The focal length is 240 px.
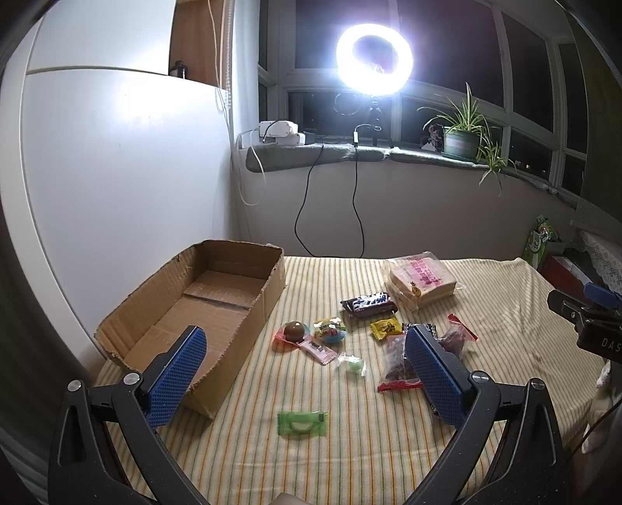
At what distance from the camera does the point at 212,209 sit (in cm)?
59.3

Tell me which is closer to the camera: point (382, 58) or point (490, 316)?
point (490, 316)

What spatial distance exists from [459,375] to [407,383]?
0.185 m

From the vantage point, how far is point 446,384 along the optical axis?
2.49 inches

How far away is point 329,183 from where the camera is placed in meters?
0.684

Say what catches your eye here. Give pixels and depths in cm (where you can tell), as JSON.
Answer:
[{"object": "yellow candy", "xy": [384, 328], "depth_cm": 28.8}, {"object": "bread bag", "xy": [421, 278], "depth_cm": 33.8}, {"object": "ring light", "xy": [373, 58]}, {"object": "white wall panel", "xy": [116, 175], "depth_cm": 25.1}, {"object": "dark chocolate bar", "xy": [367, 305], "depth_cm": 31.5}, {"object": "pink wrapper", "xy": [317, 347], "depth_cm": 27.1}]

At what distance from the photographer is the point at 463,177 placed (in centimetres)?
63.1

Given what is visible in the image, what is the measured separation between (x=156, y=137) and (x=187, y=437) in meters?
0.450

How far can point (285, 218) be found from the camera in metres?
0.738

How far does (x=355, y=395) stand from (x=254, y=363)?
11.8 cm

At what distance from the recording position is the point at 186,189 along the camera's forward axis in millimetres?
462

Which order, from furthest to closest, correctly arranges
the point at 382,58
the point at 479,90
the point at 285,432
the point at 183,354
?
the point at 479,90 > the point at 382,58 > the point at 285,432 > the point at 183,354

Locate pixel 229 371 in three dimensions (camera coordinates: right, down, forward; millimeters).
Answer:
(-76, 112, 209)

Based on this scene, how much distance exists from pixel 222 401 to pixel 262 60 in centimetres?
148.5

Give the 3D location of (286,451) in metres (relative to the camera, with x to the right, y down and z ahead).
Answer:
(-0.018, 0.173, 0.161)

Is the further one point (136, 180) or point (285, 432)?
point (136, 180)

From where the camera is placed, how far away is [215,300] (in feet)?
1.111

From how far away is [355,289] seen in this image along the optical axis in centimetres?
37.5
